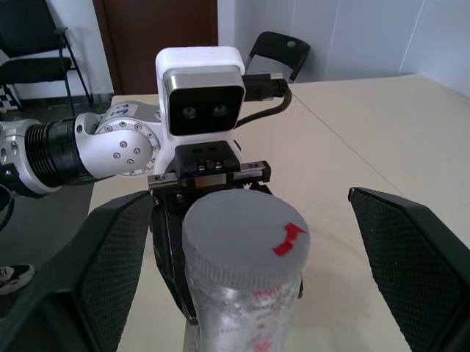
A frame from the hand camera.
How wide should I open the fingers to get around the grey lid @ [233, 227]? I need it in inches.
1.6 inches
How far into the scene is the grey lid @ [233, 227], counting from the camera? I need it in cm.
9.3 centimetres
